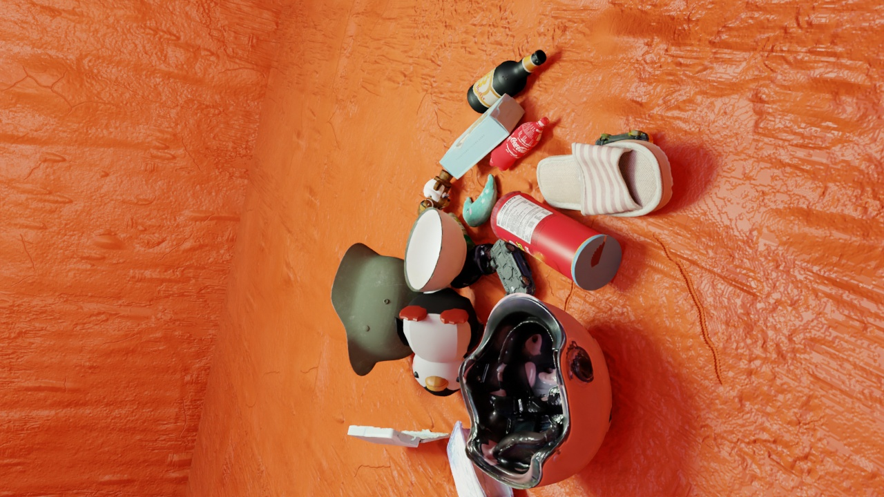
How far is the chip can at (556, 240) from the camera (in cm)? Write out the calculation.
Edge pixels: (492, 210), (616, 272)
Real span parallel to the image plane ≈ 20.6 cm
Span in pixels = √((616 − 492)² + (272 − 210)²) = 139 px
Focal length ≈ 630 px
Depth = focal length × real span / span in pixels = 630 × 20.6 / 139 = 93.4 cm
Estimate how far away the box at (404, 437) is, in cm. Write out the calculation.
Edge pixels: (347, 432), (447, 438)
Real span parallel to the image plane ≈ 19.5 cm
Span in pixels = √((447 − 347)² + (438 − 432)²) = 100 px
Depth = focal length × real span / span in pixels = 630 × 19.5 / 100 = 122.8 cm
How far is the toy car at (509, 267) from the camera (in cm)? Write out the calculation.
Edge pixels: (499, 239), (521, 292)
Real span parallel to the image plane ≈ 9.4 cm
Span in pixels = √((521 − 499)² + (292 − 239)²) = 57 px
Depth = focal length × real span / span in pixels = 630 × 9.4 / 57 = 103.9 cm
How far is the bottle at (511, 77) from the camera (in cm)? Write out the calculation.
Edge pixels: (469, 105), (545, 53)
Real span parallel to the image plane ≈ 16.0 cm
Span in pixels = √((545 − 469)² + (105 − 53)²) = 92 px
Depth = focal length × real span / span in pixels = 630 × 16.0 / 92 = 109.6 cm
